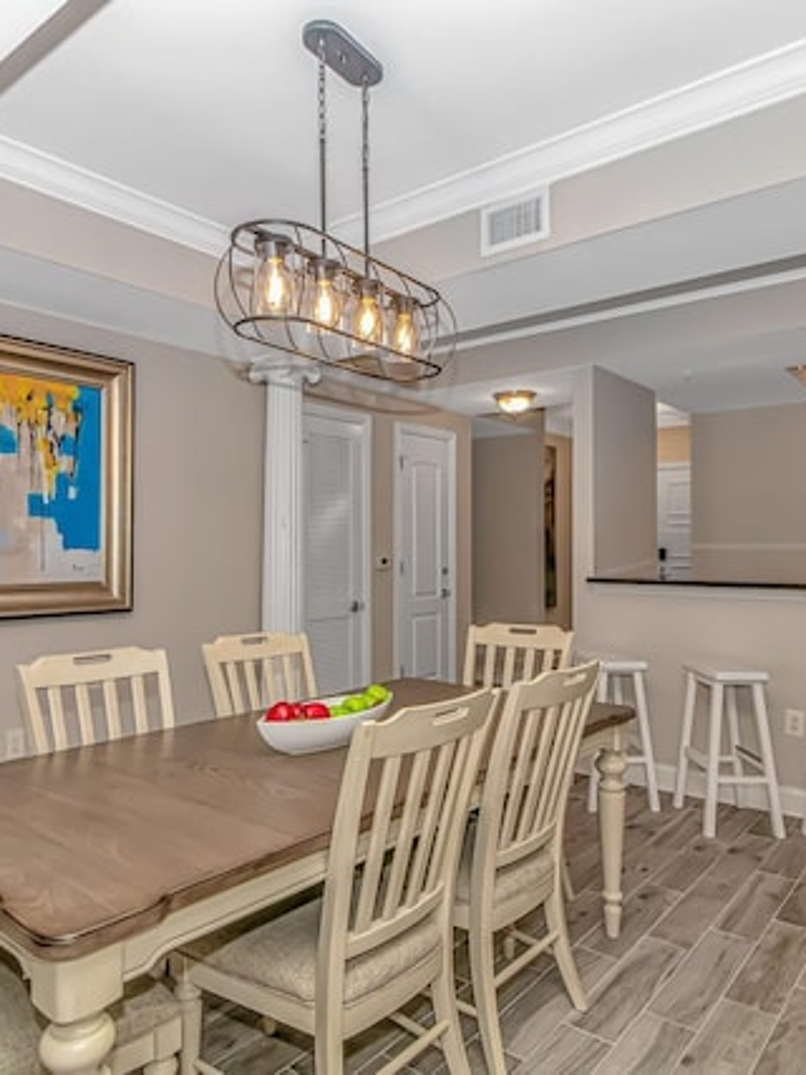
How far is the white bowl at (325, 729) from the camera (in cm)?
207.6
